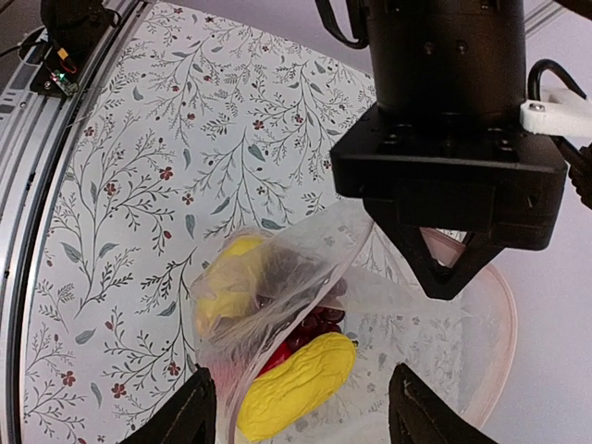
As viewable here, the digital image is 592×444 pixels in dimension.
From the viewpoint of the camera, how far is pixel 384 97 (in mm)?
96

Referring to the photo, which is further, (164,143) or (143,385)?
(164,143)

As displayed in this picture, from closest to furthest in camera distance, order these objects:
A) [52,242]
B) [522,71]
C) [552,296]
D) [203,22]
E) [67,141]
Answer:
[522,71] < [52,242] < [67,141] < [552,296] < [203,22]

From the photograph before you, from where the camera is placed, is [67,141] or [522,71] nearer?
[522,71]

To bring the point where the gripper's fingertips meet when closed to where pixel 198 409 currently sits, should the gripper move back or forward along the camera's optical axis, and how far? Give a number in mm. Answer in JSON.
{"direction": "back", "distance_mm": 18}

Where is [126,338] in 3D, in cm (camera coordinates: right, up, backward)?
(-19.7, -13.6, -30.8)

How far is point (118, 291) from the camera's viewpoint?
12.59 inches

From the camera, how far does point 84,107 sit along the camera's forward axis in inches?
13.96

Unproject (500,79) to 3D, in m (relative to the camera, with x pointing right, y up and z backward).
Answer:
(0.060, 0.041, -0.073)

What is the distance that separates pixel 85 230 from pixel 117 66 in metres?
0.260

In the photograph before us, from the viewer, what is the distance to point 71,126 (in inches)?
13.41

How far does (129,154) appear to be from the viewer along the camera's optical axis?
36.9cm

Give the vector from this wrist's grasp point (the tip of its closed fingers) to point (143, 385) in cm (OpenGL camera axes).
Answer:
(-17.9, -13.9, -20.7)

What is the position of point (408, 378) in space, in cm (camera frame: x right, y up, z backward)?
(3.2, -4.6, -7.9)

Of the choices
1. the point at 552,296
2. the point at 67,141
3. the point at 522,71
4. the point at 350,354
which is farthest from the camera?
the point at 552,296

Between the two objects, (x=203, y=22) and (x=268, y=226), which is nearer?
(x=268, y=226)

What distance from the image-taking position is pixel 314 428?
0.367 meters

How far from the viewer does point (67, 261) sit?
30.1 cm

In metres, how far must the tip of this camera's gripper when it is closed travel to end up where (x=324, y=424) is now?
0.366

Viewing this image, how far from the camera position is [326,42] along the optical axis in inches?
23.51

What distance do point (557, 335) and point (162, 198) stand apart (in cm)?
63.2

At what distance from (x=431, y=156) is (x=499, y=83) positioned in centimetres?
3.6

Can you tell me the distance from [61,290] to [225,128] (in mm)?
314

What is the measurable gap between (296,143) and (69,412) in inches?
19.34

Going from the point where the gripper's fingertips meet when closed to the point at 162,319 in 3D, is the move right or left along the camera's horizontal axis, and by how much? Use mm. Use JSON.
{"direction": "left", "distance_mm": 159}

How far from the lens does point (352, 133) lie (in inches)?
3.83

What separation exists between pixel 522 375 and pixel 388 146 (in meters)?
0.566
